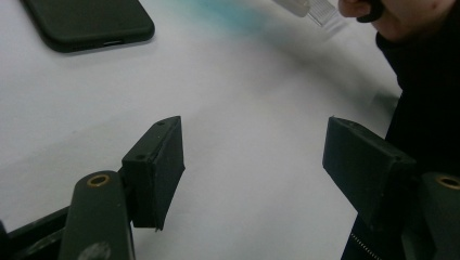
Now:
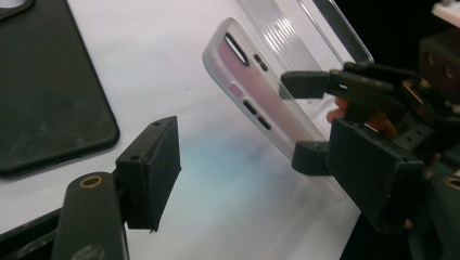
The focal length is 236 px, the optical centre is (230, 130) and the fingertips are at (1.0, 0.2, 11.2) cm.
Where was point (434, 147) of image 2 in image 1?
out of view
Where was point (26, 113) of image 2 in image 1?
out of view
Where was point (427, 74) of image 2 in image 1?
out of view
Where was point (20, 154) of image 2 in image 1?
[73, 28]
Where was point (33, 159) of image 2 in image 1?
[85, 35]
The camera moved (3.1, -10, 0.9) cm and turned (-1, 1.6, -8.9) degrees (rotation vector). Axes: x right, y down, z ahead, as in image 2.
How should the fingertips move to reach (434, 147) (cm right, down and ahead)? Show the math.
In image 1: out of view, so can't triangulate
Depth ≈ 15.4 cm
Right of the camera ≈ 13.5 cm
Down from the camera ≈ 1.2 cm
Offset = (right, down, depth) - fingertips = (13.5, 1.2, 15.4) - (1.0, 0.2, 11.2) = (12.5, 1.0, 4.2) cm
Would closing now pinch that exact spot? no
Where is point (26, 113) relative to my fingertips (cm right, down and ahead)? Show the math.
In image 1: out of view, so can't triangulate
Depth ≈ 15.2 cm
Right of the camera = (x - centre x) · depth / focal length = (26 - 230) · 15.2 / 236 = -13.1 cm
Down from the camera = (y - centre y) · depth / focal length = (113 - 130) · 15.2 / 236 = -1.1 cm
Offset = (right, down, depth) - fingertips = (-13.1, -1.1, 15.2) - (1.0, 0.2, 11.2) = (-14.1, -1.3, 4.0) cm
Would closing now pinch that exact spot? no
